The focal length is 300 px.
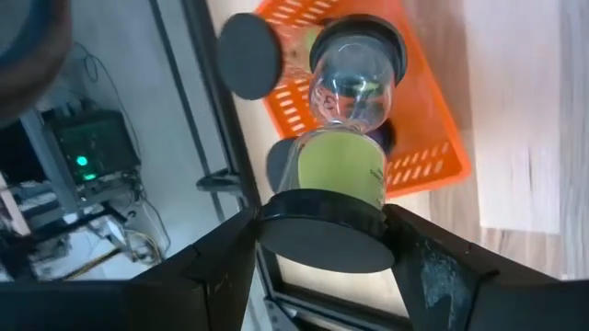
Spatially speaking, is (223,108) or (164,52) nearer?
(223,108)

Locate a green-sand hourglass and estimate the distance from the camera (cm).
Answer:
[340, 175], 9.5 cm

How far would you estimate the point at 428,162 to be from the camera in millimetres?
184

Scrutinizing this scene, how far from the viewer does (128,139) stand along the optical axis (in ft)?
8.10

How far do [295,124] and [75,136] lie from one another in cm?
262.6

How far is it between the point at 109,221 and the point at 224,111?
11.340 ft

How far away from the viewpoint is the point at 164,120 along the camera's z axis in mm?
2044

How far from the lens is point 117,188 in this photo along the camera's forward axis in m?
2.65

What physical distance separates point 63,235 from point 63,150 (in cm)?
107.1

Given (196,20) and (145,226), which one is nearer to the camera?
(196,20)

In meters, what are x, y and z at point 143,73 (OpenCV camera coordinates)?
(-1.036, -0.645, 2.001)

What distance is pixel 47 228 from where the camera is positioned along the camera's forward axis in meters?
2.60

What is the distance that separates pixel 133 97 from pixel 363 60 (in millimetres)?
2439

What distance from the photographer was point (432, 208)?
23.3 cm

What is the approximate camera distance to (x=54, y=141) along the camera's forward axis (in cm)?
218.5

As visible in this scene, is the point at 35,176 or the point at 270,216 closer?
the point at 270,216

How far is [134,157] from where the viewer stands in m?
2.52

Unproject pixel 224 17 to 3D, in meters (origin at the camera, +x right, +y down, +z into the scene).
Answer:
(-0.072, -0.152, 0.297)
